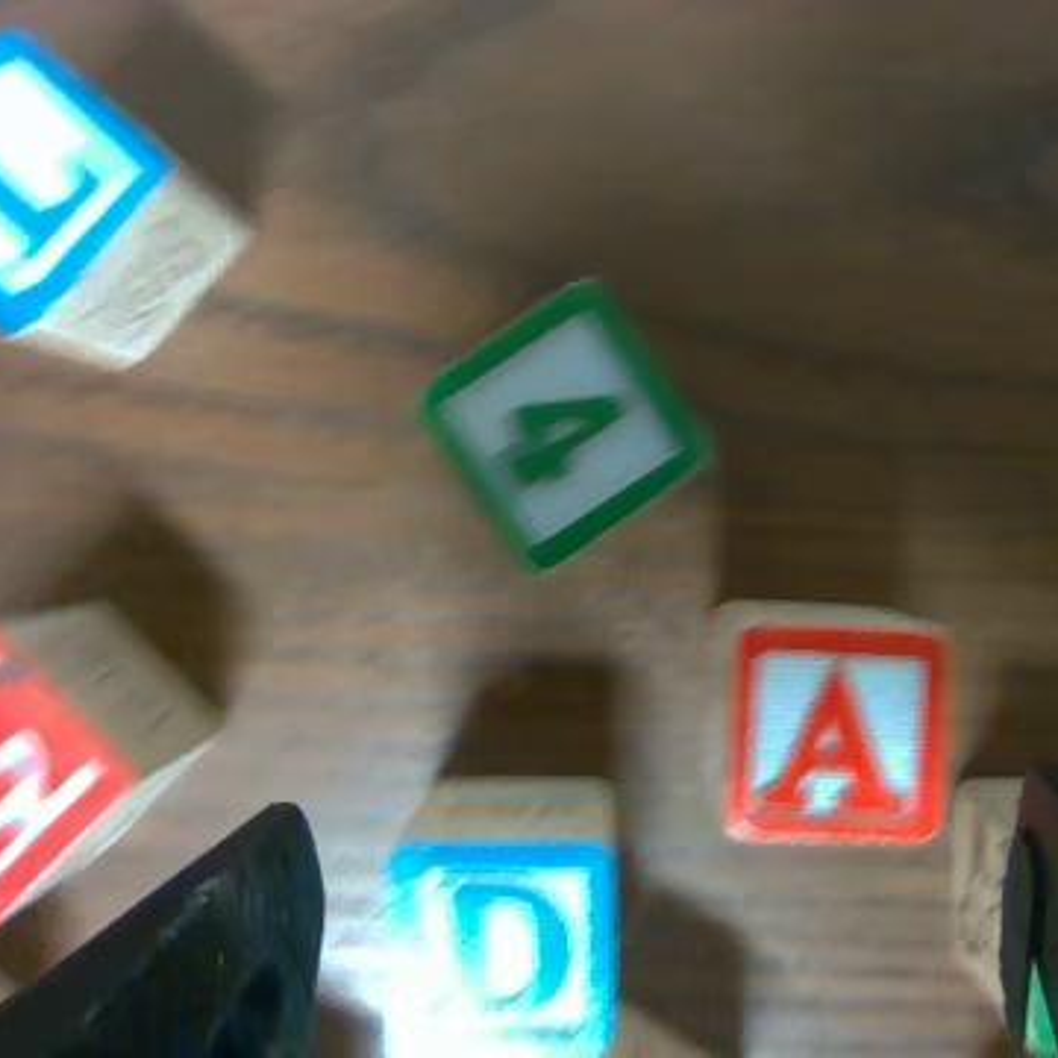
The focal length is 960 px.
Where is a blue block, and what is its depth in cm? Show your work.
Pixel: (521, 894)
Edges: (407, 949), (615, 949)
Apparent span = 615 − 407 = 208 px
Actual span ≈ 2.8 cm
Depth = focal length × actual span / apparent span = 960 × 2.8 / 208 = 12.9 cm
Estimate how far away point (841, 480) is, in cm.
16.1
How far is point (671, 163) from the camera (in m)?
0.160
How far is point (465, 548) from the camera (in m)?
0.159
